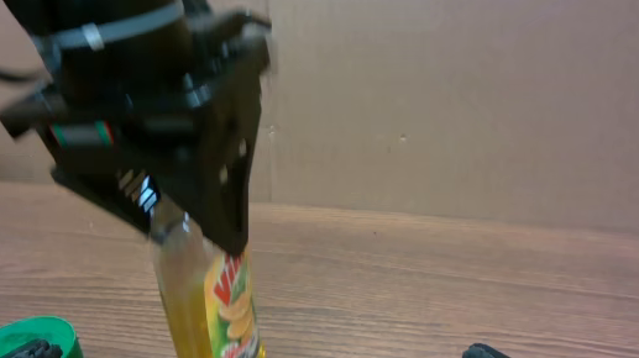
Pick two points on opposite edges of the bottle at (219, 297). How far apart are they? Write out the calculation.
True span ≈ 5.0 cm
Edge pixels: (164, 308), (252, 291)
Span in the image = √((252 − 164)² + (308 − 291)²) = 90 px
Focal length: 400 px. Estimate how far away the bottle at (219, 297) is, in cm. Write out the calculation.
Depth = focal length × true span / span in the image = 400 × 5.0 / 90 = 22.2 cm
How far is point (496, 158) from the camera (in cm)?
54.5
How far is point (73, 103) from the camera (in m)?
0.15
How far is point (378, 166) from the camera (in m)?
0.59
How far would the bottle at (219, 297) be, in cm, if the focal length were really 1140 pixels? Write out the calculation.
Depth = focal length × true span / span in the image = 1140 × 5.0 / 90 = 63.3 cm
